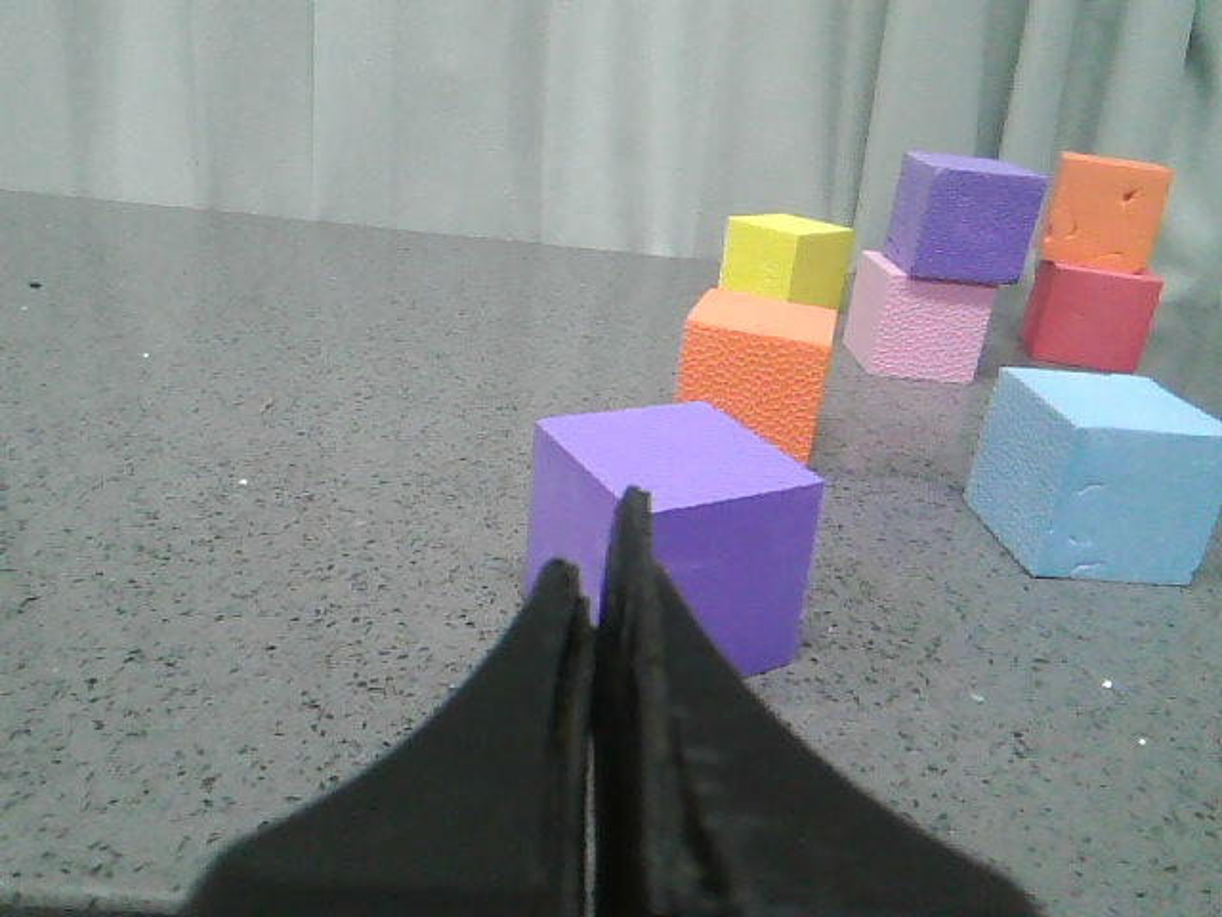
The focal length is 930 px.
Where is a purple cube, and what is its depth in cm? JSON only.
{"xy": [736, 505], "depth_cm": 23.8}
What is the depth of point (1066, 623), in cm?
30.9
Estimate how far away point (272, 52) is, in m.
0.719
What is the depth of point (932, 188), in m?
0.488
